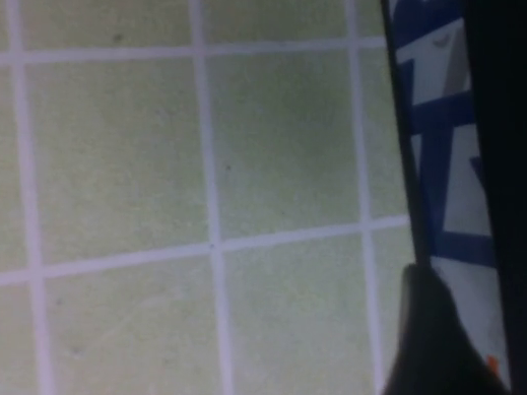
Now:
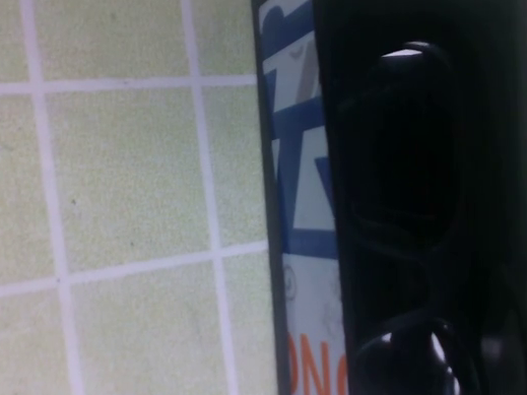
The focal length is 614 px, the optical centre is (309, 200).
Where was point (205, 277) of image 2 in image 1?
[353, 251]
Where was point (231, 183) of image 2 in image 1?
[383, 153]
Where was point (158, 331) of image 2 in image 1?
[306, 304]
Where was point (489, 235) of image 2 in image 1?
out of view
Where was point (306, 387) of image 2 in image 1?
hidden
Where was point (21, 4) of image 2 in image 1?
out of view
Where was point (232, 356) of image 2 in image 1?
[377, 335]
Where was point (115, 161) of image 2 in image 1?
[269, 128]
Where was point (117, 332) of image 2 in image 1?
[266, 302]
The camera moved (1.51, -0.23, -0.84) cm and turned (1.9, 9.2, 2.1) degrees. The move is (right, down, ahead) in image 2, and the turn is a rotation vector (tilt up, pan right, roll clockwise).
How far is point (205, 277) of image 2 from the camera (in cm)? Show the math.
Match in image 1: (353, 251)
Lens distortion: small
Without the rotation = (353, 251) rotated by (-1.9, -9.2, -2.1) degrees = (256, 272)
Disparity in x = 256 − 205 = 51 px
Pixels from centre = 256 − 309 = -53 px
Depth = (focal length × move right − pixels from centre × move ahead) ÷ disparity = (614 × 1.51 − (-53) × (-0.84)) ÷ 51 = (927.14 − 44.52) ÷ 51 = 882.62 ÷ 51 = 17.3 cm
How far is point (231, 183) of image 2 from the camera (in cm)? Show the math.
Match in image 1: (383, 153)
Lens distortion: small
Without the rotation = (383, 153) rotated by (-1.9, -9.2, -2.1) degrees = (283, 173)
Disparity in x = 283 − 231 = 52 px
Pixels from centre = 283 − 309 = -26 px
Depth = (focal length × move right − pixels from centre × move ahead) ÷ disparity = (614 × 1.51 − (-26) × (-0.84)) ÷ 52 = (927.14 − 21.84) ÷ 52 = 905.3 ÷ 52 = 17.4 cm
